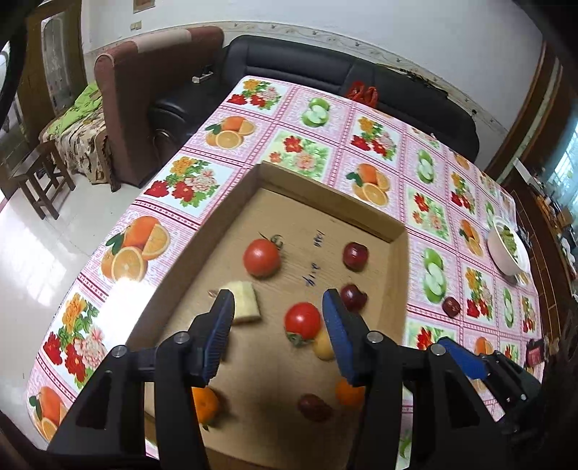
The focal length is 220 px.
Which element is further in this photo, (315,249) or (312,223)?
(312,223)

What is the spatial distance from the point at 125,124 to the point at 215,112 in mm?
935

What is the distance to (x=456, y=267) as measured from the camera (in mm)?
267

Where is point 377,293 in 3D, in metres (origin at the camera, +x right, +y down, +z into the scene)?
(0.112, 0.062, 0.226)

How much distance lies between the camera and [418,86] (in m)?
0.970

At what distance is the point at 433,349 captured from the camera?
0.209ft

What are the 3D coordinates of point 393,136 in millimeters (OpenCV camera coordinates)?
(237, -203, 375)

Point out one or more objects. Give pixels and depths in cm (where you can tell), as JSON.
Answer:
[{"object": "white bowl", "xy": [507, 253]}, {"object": "pale fruit chunk", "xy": [247, 302], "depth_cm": 17.4}, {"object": "flowered tablecloth", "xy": [202, 181], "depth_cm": 27.9}, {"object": "cardboard box", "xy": [327, 216], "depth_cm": 27.6}]

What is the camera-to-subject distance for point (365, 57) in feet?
3.410

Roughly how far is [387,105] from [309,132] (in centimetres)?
108.8

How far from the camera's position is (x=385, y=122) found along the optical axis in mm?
382

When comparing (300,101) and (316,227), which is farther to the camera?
(300,101)

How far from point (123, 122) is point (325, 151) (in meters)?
1.116

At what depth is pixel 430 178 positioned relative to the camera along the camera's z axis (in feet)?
1.184

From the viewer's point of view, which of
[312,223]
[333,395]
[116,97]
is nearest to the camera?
[333,395]

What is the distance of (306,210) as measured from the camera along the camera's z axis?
27.7 centimetres

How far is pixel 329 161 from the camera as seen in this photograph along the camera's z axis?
336 millimetres

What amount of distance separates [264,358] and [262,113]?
0.379 metres
